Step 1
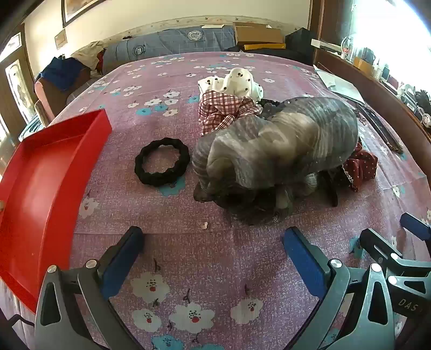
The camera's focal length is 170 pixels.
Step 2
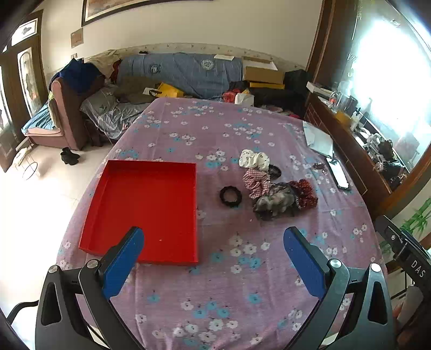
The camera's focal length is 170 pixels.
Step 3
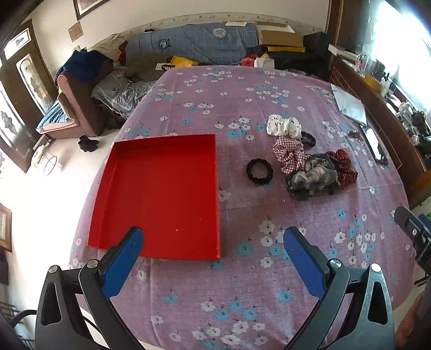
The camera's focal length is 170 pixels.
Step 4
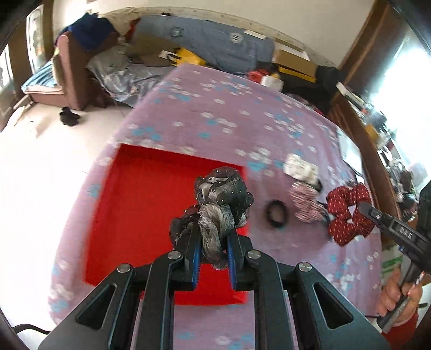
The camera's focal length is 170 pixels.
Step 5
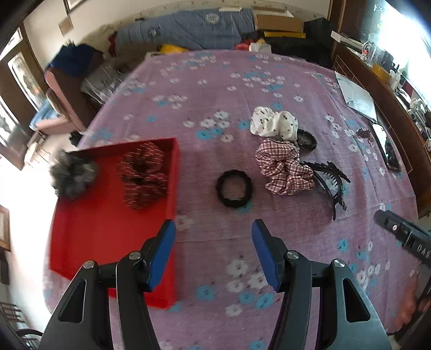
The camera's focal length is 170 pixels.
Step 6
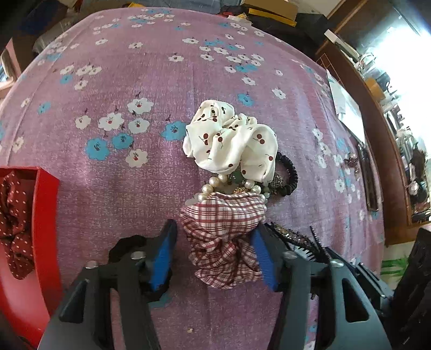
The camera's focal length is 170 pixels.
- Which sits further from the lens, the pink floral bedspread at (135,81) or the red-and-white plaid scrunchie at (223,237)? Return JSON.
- {"value": "pink floral bedspread"}
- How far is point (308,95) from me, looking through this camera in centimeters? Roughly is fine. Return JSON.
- {"value_cm": 25}
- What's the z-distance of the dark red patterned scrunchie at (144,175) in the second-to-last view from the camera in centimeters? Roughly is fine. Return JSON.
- {"value_cm": 22}
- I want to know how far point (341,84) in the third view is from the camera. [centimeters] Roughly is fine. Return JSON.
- {"value_cm": 73}
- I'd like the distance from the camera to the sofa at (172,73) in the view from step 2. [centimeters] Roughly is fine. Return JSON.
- {"value_cm": 140}
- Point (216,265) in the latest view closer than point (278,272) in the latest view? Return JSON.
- {"value": false}
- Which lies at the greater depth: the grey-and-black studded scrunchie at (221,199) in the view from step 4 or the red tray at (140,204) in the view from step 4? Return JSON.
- {"value": "red tray"}
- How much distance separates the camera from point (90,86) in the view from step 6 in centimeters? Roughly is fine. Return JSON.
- {"value_cm": 13}
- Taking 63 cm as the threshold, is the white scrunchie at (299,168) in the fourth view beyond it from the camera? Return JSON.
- {"value": false}
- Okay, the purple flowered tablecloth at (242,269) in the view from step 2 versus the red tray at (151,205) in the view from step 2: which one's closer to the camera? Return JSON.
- {"value": "purple flowered tablecloth"}
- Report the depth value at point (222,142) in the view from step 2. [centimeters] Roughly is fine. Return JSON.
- {"value_cm": 53}
